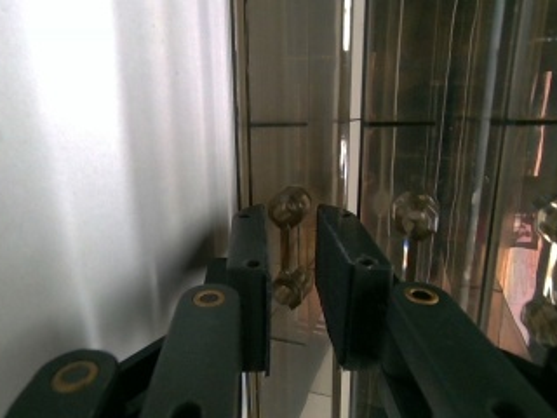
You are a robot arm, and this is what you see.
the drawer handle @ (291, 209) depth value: 9.6 centimetres.
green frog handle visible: False.
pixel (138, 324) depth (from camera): 8.0 centimetres.
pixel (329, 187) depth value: 9.8 centimetres.
